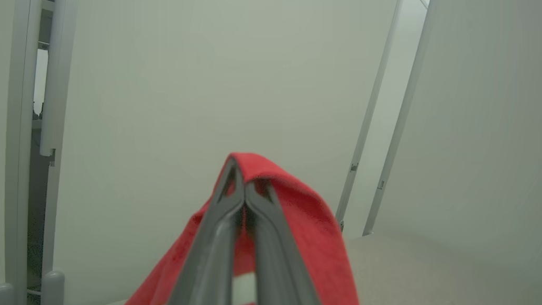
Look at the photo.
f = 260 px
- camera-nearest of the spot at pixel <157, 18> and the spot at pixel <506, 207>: The spot at pixel <157, 18>.
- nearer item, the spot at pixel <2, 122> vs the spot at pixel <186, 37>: The spot at pixel <2, 122>.
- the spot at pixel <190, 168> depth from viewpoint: 62.0 cm.
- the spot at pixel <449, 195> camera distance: 94.6 cm.
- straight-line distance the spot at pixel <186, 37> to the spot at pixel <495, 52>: 93.2 cm.
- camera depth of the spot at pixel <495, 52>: 83.0 cm.
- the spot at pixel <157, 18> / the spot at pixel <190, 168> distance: 33.5 cm.
